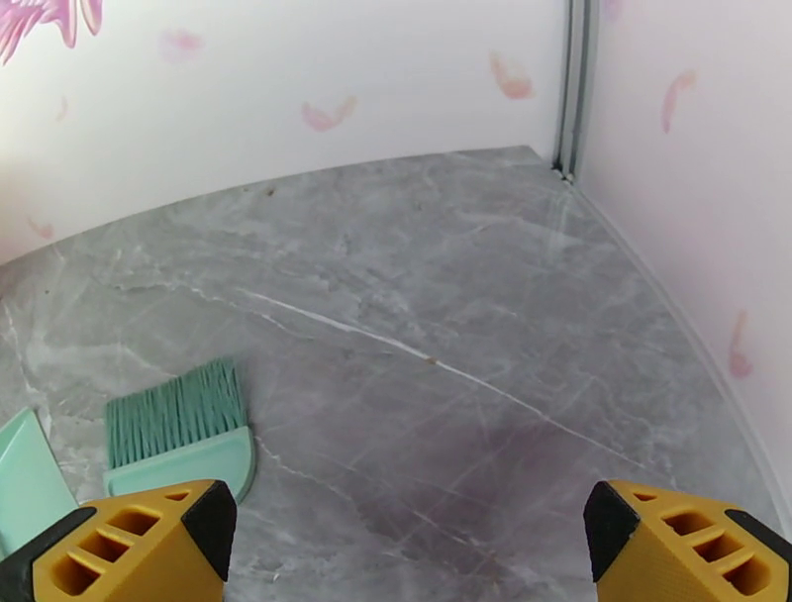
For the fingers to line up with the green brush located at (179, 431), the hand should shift 0.154 meters to the left.
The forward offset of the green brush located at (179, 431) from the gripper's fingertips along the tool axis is 0.114 meters.
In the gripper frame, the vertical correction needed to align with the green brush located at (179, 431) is 0.101 meters down.
